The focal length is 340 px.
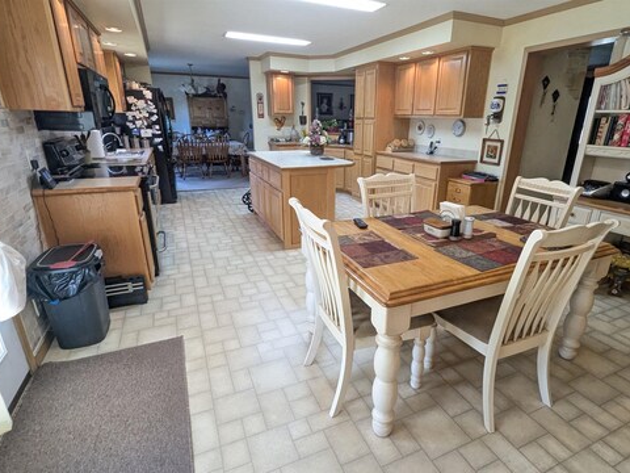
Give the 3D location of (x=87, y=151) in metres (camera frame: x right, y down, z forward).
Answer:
(-2.20, -0.82, 3.50)

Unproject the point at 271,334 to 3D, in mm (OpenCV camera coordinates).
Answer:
(-287, 655, 2337)

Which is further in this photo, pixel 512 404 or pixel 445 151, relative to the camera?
pixel 445 151

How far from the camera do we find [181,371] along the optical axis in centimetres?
201

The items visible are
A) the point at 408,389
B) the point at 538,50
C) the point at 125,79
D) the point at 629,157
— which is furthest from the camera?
the point at 125,79

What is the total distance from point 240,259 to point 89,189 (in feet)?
4.86

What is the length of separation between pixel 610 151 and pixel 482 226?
158 centimetres

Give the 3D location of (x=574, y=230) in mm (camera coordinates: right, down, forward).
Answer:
(994, -23, 1256)

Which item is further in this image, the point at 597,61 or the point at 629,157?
the point at 597,61

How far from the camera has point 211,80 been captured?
10621mm

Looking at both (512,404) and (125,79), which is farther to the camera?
(125,79)

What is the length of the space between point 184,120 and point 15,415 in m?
10.2

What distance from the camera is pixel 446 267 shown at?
1.49 metres

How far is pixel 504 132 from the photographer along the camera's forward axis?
3.88m

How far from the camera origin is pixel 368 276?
4.68ft

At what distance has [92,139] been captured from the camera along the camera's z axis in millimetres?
3825

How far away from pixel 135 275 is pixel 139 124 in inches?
145

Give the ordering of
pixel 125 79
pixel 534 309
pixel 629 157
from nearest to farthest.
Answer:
pixel 534 309 < pixel 629 157 < pixel 125 79

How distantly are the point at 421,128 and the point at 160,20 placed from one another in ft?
12.7

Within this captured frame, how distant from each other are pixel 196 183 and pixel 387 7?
5.33m

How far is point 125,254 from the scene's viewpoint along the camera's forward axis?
2675 millimetres

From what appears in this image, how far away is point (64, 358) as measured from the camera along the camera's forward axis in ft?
7.05

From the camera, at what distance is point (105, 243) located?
2606 millimetres
